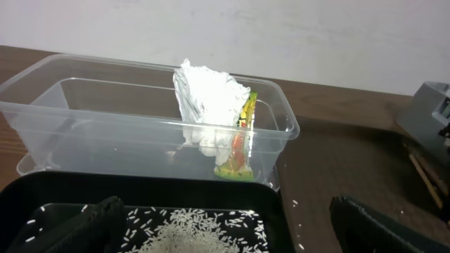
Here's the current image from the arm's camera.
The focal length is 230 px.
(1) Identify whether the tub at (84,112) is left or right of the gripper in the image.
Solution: left
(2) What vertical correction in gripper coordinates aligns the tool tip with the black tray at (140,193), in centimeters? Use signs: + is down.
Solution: 10.6
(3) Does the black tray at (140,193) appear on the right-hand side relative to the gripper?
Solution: No
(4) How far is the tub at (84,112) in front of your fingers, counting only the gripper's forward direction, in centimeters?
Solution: 13.1
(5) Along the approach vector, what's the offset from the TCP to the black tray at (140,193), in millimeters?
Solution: 124
